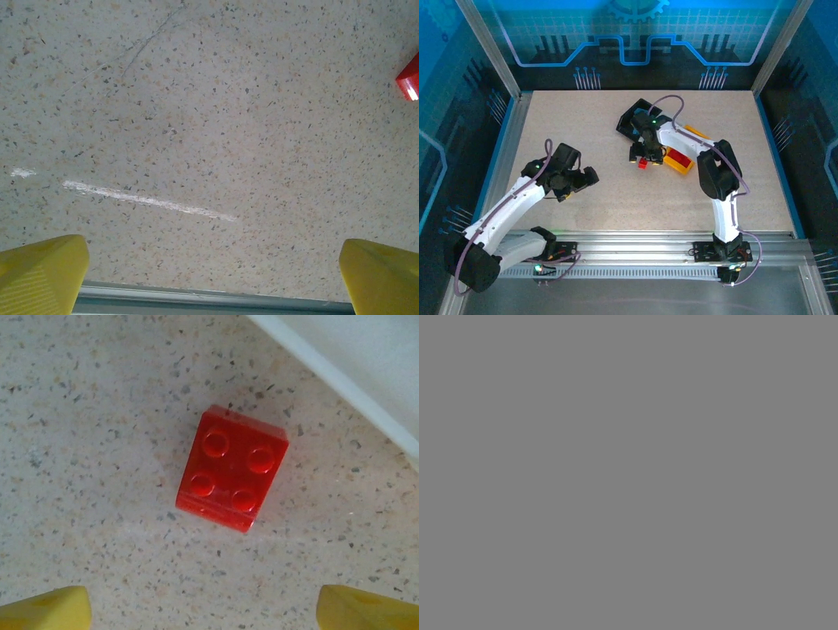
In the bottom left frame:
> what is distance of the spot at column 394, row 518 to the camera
128 mm.
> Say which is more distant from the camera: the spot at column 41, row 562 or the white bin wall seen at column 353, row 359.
The spot at column 41, row 562.
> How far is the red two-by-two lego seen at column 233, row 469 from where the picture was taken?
108 mm.
